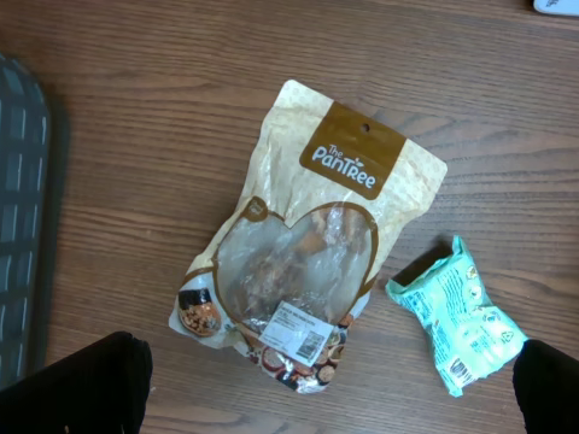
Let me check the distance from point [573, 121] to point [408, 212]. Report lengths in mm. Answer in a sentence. The real-world distance between point [573, 121] and point [408, 212] is approximately 163 millimeters.
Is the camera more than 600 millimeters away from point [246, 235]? no
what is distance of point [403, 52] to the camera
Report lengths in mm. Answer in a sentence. Point [403, 52] lies at roughly 326 millimeters from the camera.
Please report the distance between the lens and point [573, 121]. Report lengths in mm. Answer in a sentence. Seen from the camera, point [573, 121] lies at a depth of 308 millimeters.
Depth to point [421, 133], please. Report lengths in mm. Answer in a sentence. Relative to the camera, point [421, 133] sits at a depth of 325 millimeters.
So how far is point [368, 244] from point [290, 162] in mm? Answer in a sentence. A straight line from point [368, 244] to point [290, 162] would be 92 millimeters long.
